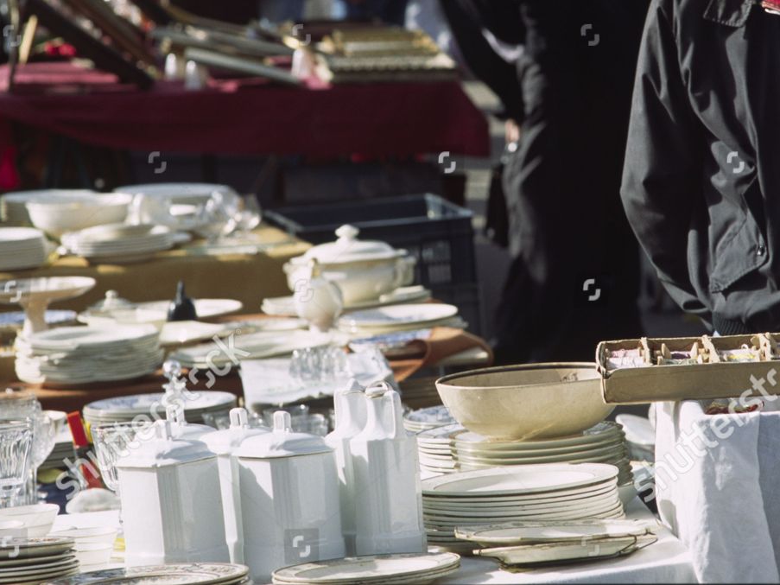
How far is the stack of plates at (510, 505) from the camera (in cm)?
486.3
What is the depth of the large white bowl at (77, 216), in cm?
956.2
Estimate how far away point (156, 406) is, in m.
6.578
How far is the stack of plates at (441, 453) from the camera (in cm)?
537.1
